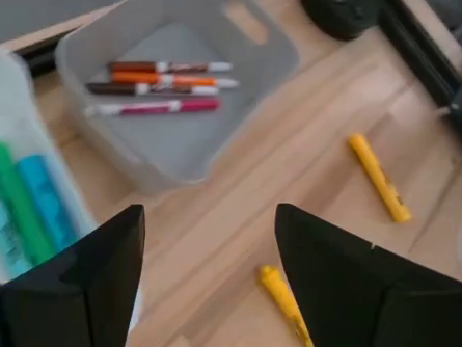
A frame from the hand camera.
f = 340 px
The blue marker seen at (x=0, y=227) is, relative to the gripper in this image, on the left.
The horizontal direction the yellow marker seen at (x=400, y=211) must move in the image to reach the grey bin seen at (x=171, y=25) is left.
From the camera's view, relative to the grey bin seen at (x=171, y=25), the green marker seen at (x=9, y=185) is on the left.
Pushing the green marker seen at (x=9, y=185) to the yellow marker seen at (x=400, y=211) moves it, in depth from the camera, farther
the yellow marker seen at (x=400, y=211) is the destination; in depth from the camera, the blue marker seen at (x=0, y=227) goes farther
